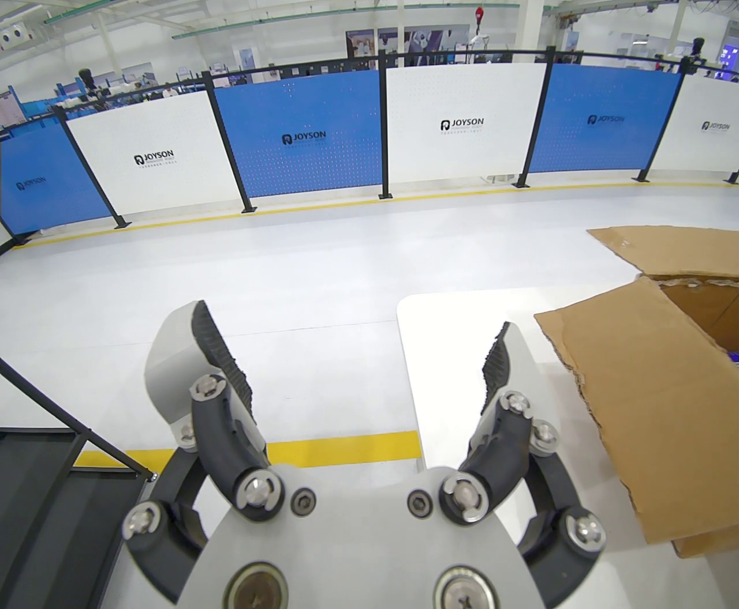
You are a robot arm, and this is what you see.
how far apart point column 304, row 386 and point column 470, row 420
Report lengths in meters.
About 0.948 meters, straight-line.

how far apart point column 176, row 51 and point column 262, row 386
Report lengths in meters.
About 7.681 meters, straight-line.

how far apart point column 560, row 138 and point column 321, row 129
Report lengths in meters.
About 2.167 meters, straight-line.

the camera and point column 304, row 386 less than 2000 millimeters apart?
yes

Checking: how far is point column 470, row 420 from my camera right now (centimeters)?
Point column 470, row 420 sits about 34.2 centimeters away.

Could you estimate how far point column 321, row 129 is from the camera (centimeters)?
Approximately 228.7 centimeters.

